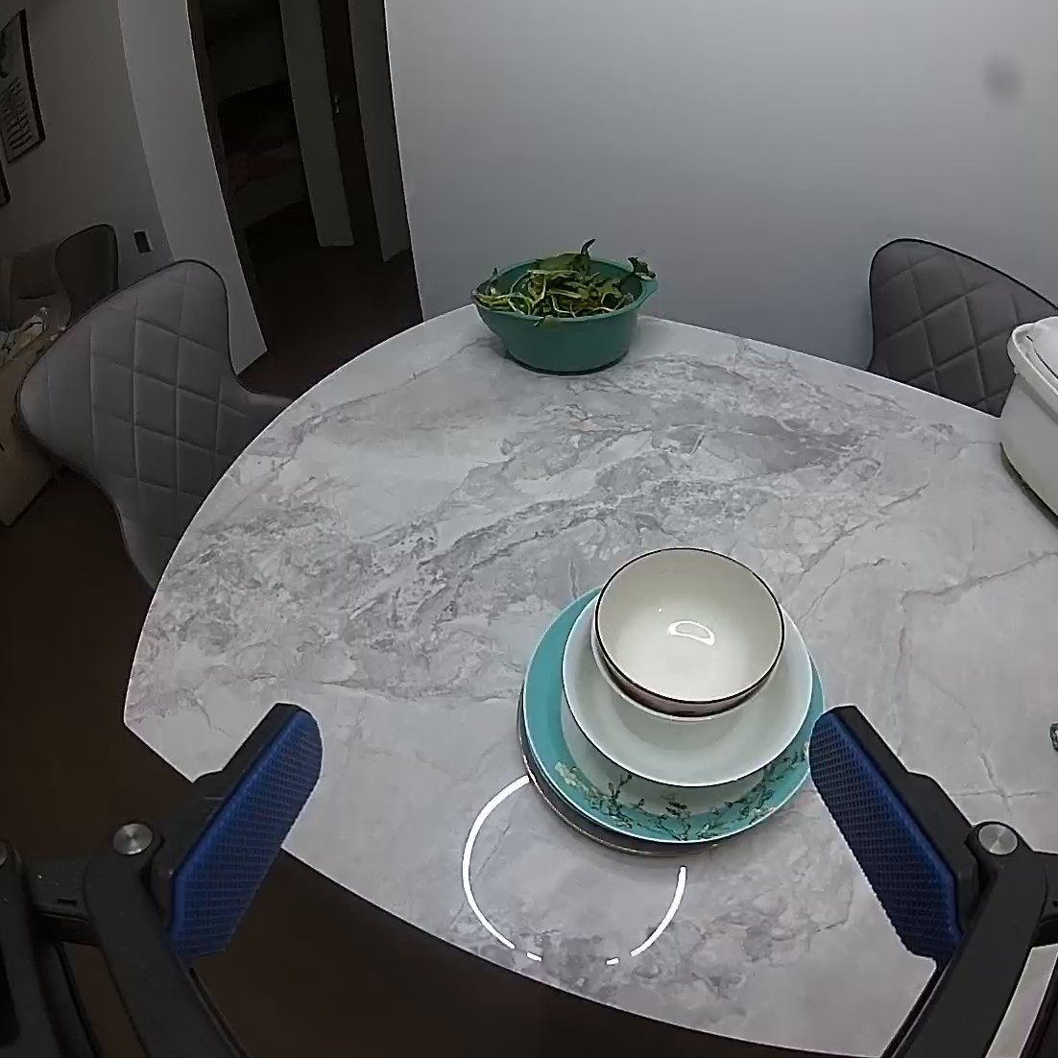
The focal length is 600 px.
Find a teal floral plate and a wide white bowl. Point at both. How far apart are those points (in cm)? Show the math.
Teal floral plate: pixel (639, 808), depth: about 35.0 cm
Wide white bowl: pixel (687, 626), depth: about 35.4 cm
Gap in the image plane: about 12.0 cm
Depth gap = 35.4 - 35.0 = 0.4 cm
Distance = sqrt(gap in the image plane^2 + depth gap^2) = sqrt(12.0^2 + 0.4^2) = 12.0 cm
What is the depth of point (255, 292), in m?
1.873
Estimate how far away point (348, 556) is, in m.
0.510
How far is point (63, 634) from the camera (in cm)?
130.0
